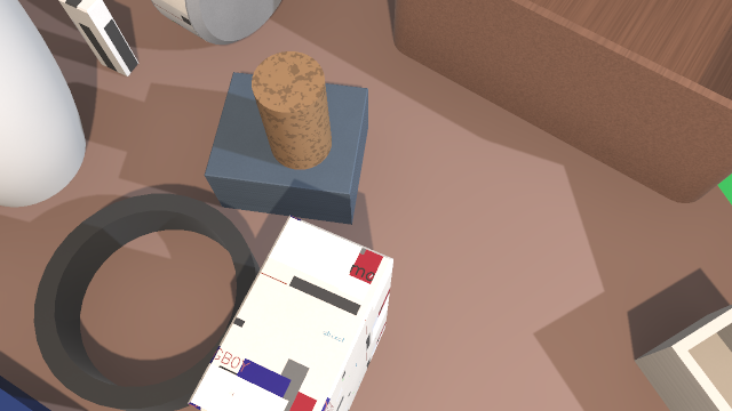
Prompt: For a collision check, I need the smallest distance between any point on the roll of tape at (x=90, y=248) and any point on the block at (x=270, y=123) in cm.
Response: 0.8

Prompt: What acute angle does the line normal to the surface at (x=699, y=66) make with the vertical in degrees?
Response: 0

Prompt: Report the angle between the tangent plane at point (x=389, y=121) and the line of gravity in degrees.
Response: 90

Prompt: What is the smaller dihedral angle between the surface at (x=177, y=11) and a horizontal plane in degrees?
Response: 89

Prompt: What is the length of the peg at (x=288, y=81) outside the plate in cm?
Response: 4.7

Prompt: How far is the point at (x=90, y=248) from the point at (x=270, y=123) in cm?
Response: 10.7

